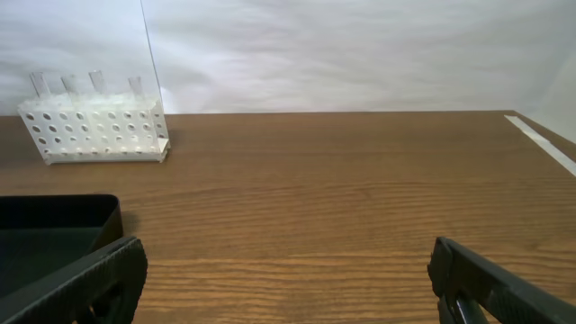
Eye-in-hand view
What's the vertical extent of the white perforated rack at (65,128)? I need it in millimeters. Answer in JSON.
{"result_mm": 90}

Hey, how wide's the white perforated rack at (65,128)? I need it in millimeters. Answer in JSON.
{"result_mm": 101}

